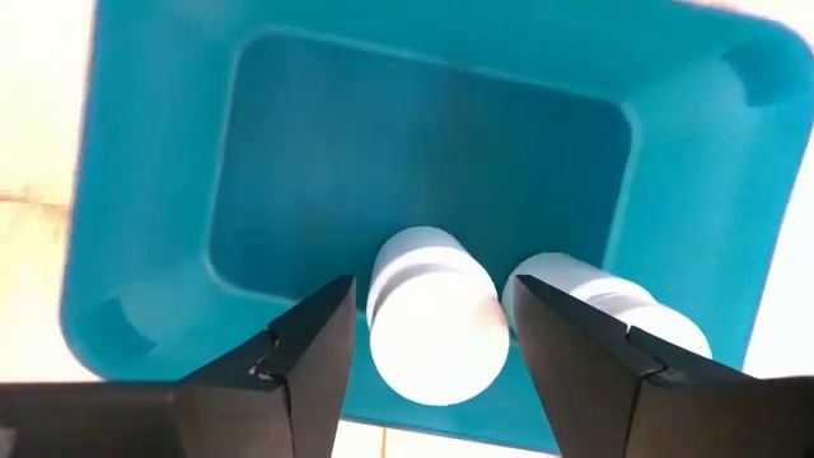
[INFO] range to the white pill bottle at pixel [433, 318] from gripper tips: 1 cm
